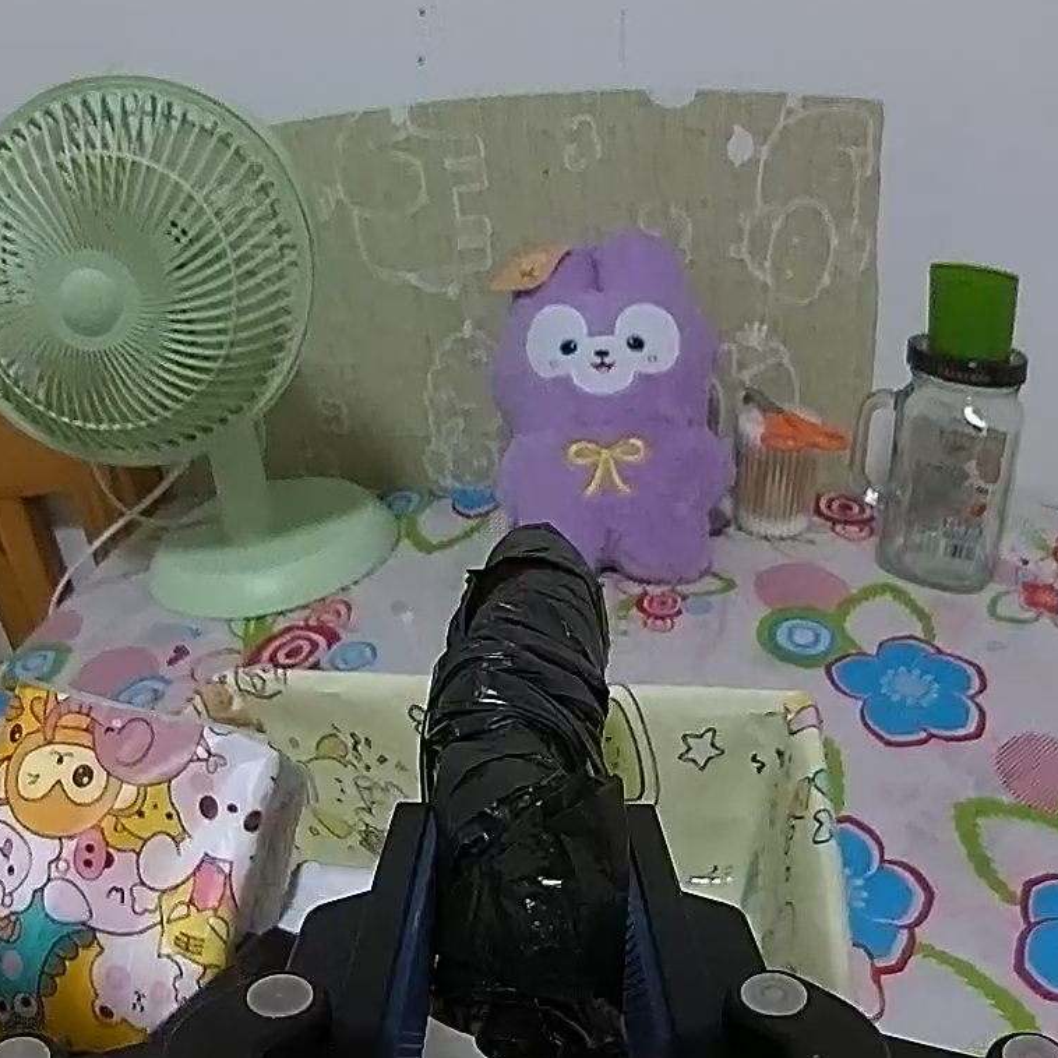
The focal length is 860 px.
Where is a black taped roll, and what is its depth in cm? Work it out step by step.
Location: (522, 776)
Edge pixels: (432, 813), (625, 804)
Apparent span = √((625 - 432)² + (813 - 804)²) = 193 px
Physical span ≈ 2.5 cm
Distance from the camera = focal length × physical span / apparent span = 860 × 2.5 / 193 = 11.1 cm
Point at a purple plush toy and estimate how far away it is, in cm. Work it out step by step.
Location: (613, 413)
Edge pixels: (501, 414), (712, 404)
Apparent span = √((712 - 501)² + (414 - 404)²) = 211 px
Physical span ≈ 12.6 cm
Distance from the camera = focal length × physical span / apparent span = 860 × 12.6 / 211 = 51.4 cm
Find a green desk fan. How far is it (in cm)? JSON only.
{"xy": [152, 330], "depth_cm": 37.7}
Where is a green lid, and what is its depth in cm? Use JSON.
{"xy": [973, 313], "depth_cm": 39.5}
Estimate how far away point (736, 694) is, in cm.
25.0
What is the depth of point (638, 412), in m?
0.48
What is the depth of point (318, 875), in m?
0.31
